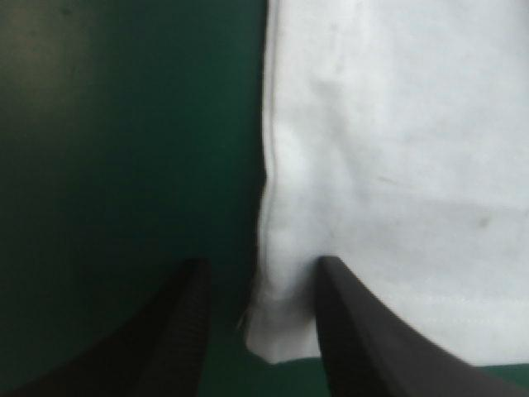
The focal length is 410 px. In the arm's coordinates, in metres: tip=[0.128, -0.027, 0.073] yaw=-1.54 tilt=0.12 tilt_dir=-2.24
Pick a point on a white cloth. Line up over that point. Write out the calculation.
White cloth: at (397, 165)
Spot straight below the gripper: (266, 283)
Error right in the picture ~ 0.036 m
Error up in the picture ~ 0.035 m
Picture right, in the arm's axes = (cos(yaw), sin(yaw)) = (cos(-1.54), sin(-1.54)) = (0.031, -1.000)
Picture up, in the arm's axes = (-sin(yaw), cos(yaw)) = (1.000, 0.031)
Move = error right * picture right + error up * picture up = 0.036 * (0.031, -1.000) + 0.035 * (1.000, 0.031) = (0.036, -0.035) m
Goal = tip + move = (0.128, -0.027) + (0.036, -0.035) = (0.164, -0.062) m
Length of the move = sqrt(0.036**2 + (-0.035)**2) = 0.050 m
Lined up already (within 0.02 m)? 0.050 >= 0.02, so no
